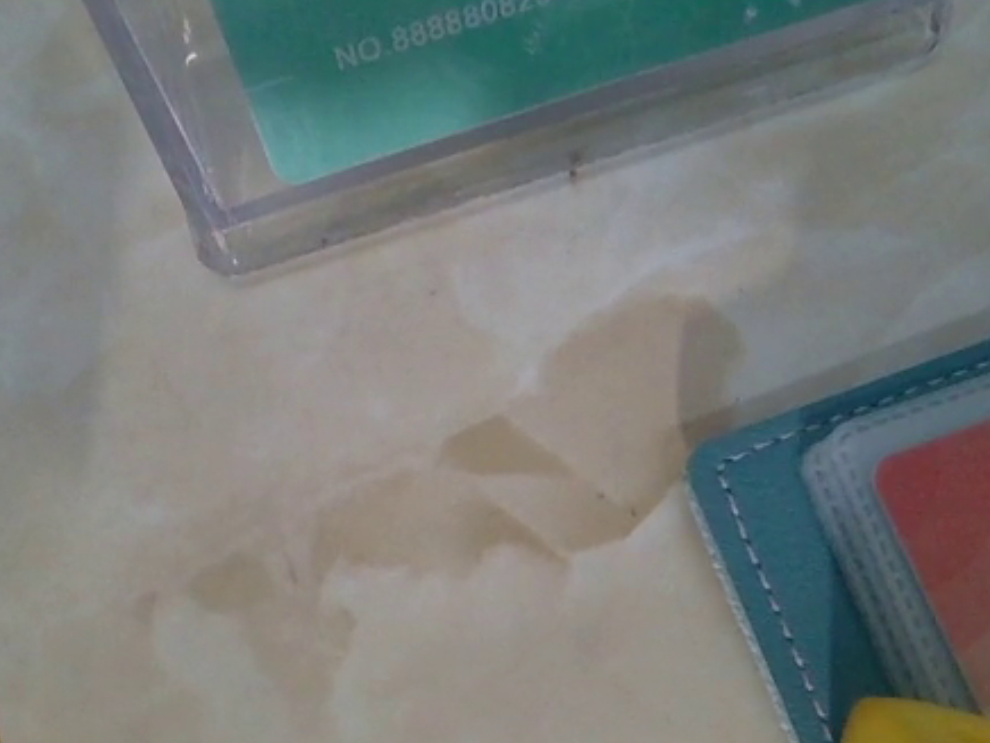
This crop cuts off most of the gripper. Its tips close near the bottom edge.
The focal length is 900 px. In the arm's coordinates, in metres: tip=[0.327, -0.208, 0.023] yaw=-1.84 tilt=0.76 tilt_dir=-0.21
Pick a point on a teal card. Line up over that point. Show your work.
Teal card: pixel (607, 1)
Where the gripper would land: (422, 736)
Error right in the image: about 0.023 m
Error up in the image: about 0.085 m
Image right, in the arm's axes = (cos(yaw), sin(yaw)) = (cos(-1.84), sin(-1.84)) = (-0.266, -0.964)
Image up, in the arm's axes = (-sin(yaw), cos(yaw)) = (0.964, -0.266)
Move = error right * image right + error up * image up = 0.023 * (-0.266, -0.964) + 0.085 * (0.964, -0.266) = (0.076, -0.045) m
New position = tip + move = (0.327, -0.208) + (0.076, -0.045) = (0.403, -0.253) m
Length of the move = sqrt(0.076^2 + (-0.045)^2) = 0.088 m
Already lined up (within 0.02 m)? 0.088 >= 0.02, so no
